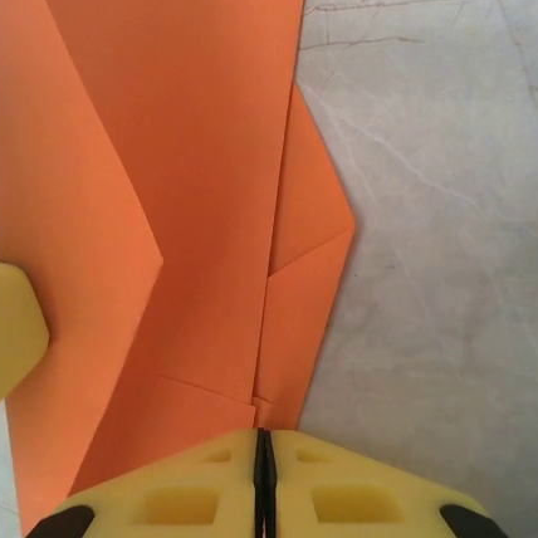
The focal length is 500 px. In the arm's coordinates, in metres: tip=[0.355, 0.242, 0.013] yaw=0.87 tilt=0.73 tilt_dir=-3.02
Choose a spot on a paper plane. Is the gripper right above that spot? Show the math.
Paper plane: pixel (177, 153)
Where the gripper would land: (273, 450)
Error right in the image ≈ -0.003 m
Error up in the image ≈ 0.054 m
Image right, in the arm's axes = (cos(yaw), sin(yaw)) = (cos(0.87), sin(0.87)) = (0.645, 0.764)
Image up, in the arm's axes = (-sin(yaw), cos(yaw)) = (-0.764, 0.645)
Move = error right * image right + error up * image up = -0.003 * (0.645, 0.764) + 0.054 * (-0.764, 0.645) = (-0.043, 0.033) m
Goal = tip + move = (0.355, 0.242) + (-0.043, 0.033) = (0.312, 0.275) m
Distance to move = sqrt((-0.043)^2 + 0.033^2) = 0.054 m
Lined up (within 0.02 m)? 0.054 >= 0.02, so no
